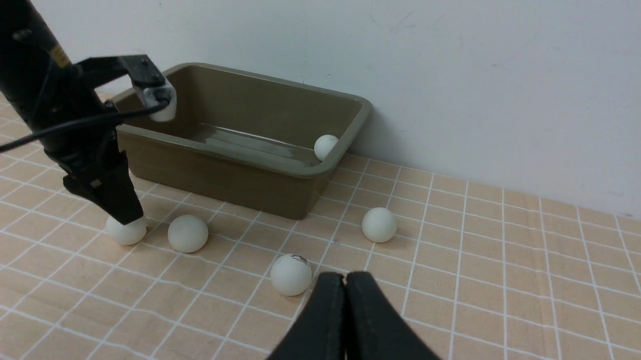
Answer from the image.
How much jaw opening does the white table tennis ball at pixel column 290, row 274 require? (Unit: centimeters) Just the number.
3.9
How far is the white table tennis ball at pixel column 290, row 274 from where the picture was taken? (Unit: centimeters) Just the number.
42.6
